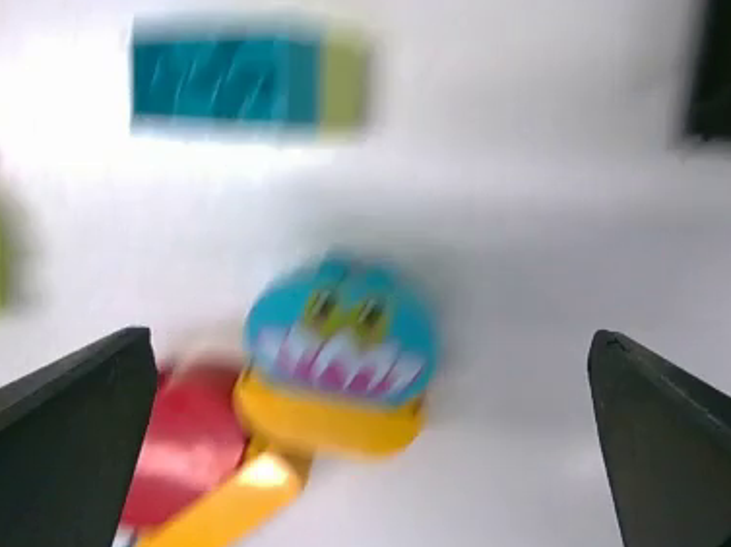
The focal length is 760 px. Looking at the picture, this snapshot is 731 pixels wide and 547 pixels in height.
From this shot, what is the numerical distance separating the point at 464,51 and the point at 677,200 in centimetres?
9.3

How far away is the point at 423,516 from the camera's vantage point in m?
0.29

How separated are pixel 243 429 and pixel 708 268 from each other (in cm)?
17.4

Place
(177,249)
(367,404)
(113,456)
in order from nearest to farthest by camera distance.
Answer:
(113,456) < (367,404) < (177,249)

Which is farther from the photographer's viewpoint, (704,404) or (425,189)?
(425,189)

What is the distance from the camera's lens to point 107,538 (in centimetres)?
13.1

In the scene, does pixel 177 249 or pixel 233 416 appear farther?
pixel 177 249

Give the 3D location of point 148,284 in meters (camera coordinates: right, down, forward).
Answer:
(-0.079, 0.004, 0.282)

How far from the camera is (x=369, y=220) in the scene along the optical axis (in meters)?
0.27

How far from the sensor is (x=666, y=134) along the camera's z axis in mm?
262

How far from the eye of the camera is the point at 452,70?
0.860ft

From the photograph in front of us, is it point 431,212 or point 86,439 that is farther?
point 431,212

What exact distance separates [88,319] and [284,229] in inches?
3.17

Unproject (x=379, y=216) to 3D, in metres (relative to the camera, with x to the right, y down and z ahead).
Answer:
(0.005, -0.021, 0.273)

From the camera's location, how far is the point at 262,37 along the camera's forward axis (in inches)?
8.70

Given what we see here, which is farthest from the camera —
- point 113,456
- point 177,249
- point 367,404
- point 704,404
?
point 177,249

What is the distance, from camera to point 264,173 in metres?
0.27

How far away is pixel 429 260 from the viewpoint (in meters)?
0.28

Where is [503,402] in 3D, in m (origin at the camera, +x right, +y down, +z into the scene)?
(0.051, 0.048, 0.284)

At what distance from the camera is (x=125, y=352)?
0.450 ft

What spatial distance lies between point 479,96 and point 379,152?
0.132 feet
